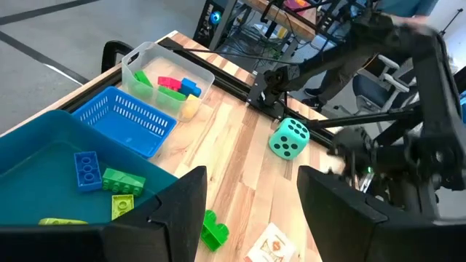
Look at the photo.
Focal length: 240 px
Q: To stretch a string straight from the camera to one object, which needs the longer string, the green brick at <120, 182> or the red two-stud plastic brick at <170, 83>?
[a] the green brick
[b] the red two-stud plastic brick
A: [b] the red two-stud plastic brick
Q: To reach the green brick at <120, 182> from the image centre, should the gripper move towards or away from the image's right edge?
[a] away from
[b] towards
A: [a] away from
Q: Sweeping the gripper from the image's left edge toward its right edge, which object does it meet first, the dice at <288, 140> or the red two-stud plastic brick at <170, 83>?
[a] the dice
[b] the red two-stud plastic brick
A: [b] the red two-stud plastic brick
Q: Setting something down next to the red two-stud plastic brick at <170, 83> but not between the red two-stud plastic brick at <170, 83> and the dice at <288, 140>, which side of the red two-stud plastic brick at <170, 83> should it go, right or left?
[a] left
[b] right
A: [a] left
Q: If pixel size alone were used to judge real size, would that method underestimate or overestimate the red two-stud plastic brick at <170, 83> relative to the green brick at <120, 182>?
[a] underestimate
[b] overestimate
A: [a] underestimate
